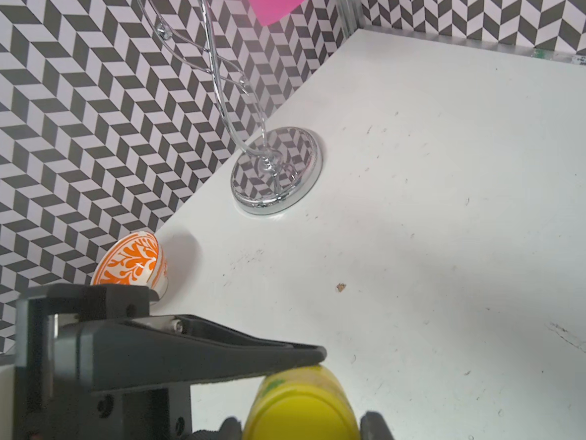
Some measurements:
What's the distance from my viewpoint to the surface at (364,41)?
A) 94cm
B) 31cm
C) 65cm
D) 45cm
C)
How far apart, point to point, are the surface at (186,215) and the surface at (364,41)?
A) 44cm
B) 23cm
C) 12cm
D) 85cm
A)
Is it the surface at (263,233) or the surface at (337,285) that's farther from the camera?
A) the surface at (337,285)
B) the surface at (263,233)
B)
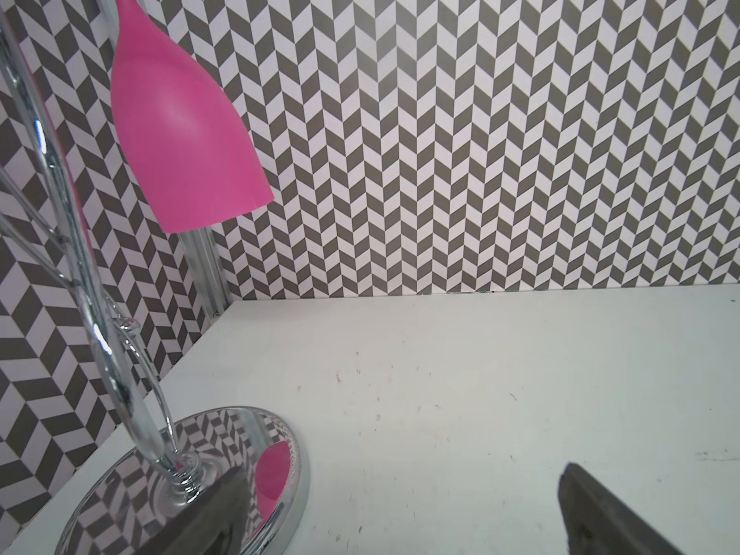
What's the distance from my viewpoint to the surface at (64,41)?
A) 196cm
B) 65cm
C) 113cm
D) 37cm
D)
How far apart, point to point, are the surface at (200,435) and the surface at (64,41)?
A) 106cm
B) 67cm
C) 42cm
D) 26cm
C)
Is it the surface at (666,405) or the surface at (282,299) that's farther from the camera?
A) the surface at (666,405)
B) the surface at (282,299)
B)
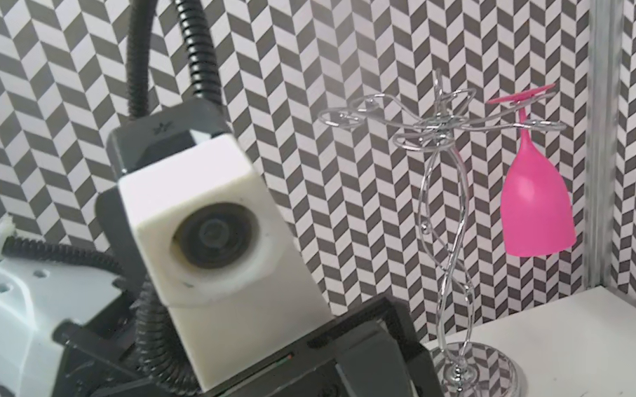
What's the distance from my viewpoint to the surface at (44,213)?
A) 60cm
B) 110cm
A)
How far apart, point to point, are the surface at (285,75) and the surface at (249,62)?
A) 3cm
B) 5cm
B)
